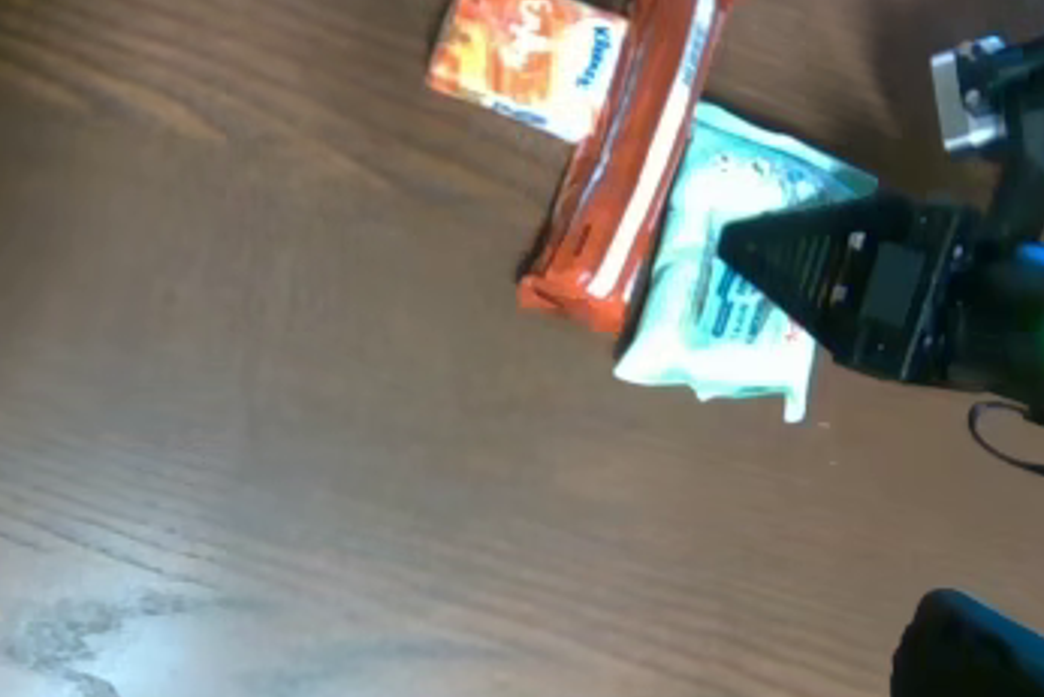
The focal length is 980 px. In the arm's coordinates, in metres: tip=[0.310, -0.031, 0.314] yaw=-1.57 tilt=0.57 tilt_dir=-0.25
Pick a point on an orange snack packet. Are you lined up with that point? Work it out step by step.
Orange snack packet: pixel (611, 203)
Where the gripper would land: (299, 449)
Offset right in the picture ≈ 0.129 m
Offset up in the picture ≈ 0.107 m
Picture right, in the arm's axes = (cos(yaw), sin(yaw)) = (cos(-1.57), sin(-1.57)) = (0.001, -1.000)
Picture up, in the arm's axes = (-sin(yaw), cos(yaw)) = (1.000, 0.001)
Move = offset right × picture right + offset up × picture up = 0.129 × (0.001, -1.000) + 0.107 × (1.000, 0.001) = (0.107, -0.129) m
Goal = tip + move = (0.310, -0.031) + (0.107, -0.129) = (0.417, -0.160) m
Length of the move = √(0.107² + (-0.129)²) = 0.168 m
Lined up (within 0.02 m)? 0.168 ≥ 0.02, so no
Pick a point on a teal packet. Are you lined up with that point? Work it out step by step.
Teal packet: pixel (716, 342)
Where the gripper would land: (299, 449)
Offset right in the picture ≈ 0.177 m
Offset up in the picture ≈ 0.049 m
Picture right, in the arm's axes = (cos(yaw), sin(yaw)) = (cos(-1.57), sin(-1.57)) = (0.001, -1.000)
Picture up, in the arm's axes = (-sin(yaw), cos(yaw)) = (1.000, 0.001)
Move = offset right × picture right + offset up × picture up = 0.177 × (0.001, -1.000) + 0.049 × (1.000, 0.001) = (0.049, -0.177) m
Goal = tip + move = (0.310, -0.031) + (0.049, -0.177) = (0.359, -0.208) m
Length of the move = √(0.049² + (-0.177)²) = 0.184 m
Lined up (within 0.02 m)? 0.184 ≥ 0.02, so no
